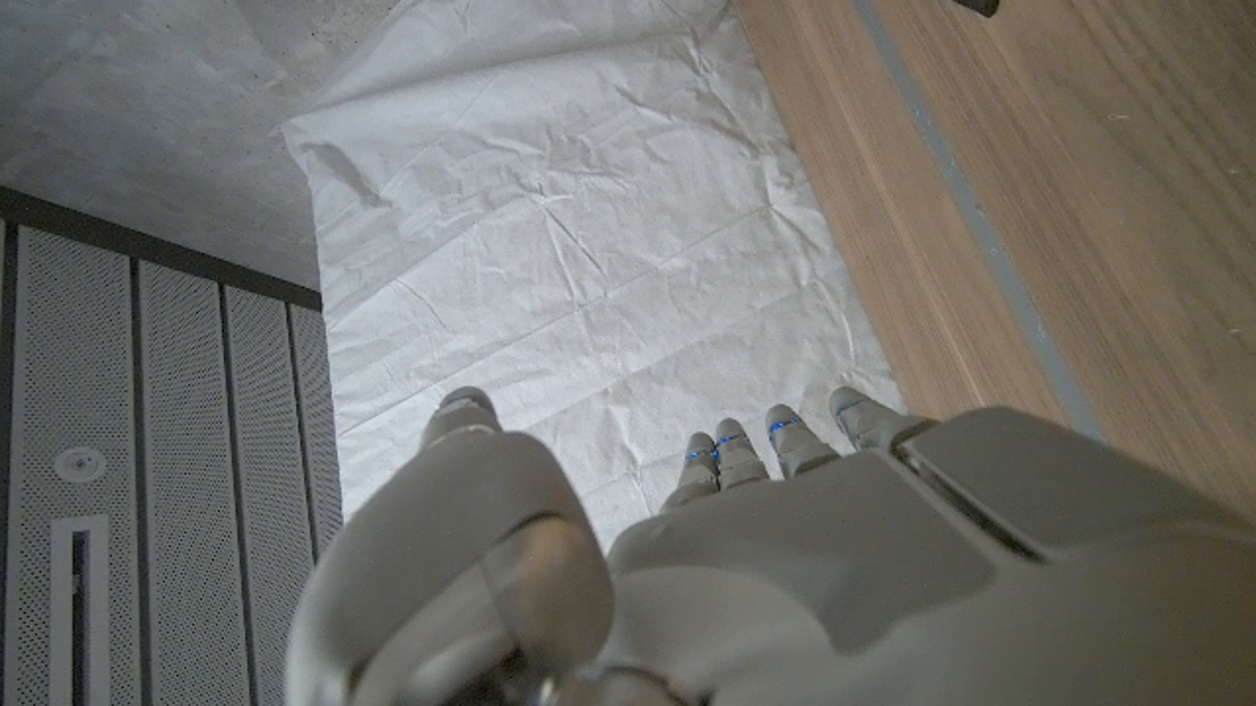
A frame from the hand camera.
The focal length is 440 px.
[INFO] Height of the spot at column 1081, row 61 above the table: 0.00 m
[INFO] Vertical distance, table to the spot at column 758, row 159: 0.05 m
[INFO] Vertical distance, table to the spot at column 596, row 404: 0.36 m
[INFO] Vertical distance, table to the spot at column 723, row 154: 0.09 m
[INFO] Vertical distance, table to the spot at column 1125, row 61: 0.00 m
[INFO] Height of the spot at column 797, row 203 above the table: 0.02 m
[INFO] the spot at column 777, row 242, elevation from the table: 0.06 m
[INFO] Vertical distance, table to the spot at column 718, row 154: 0.09 m
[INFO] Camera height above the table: 0.16 m
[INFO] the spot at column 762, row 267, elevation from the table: 0.09 m
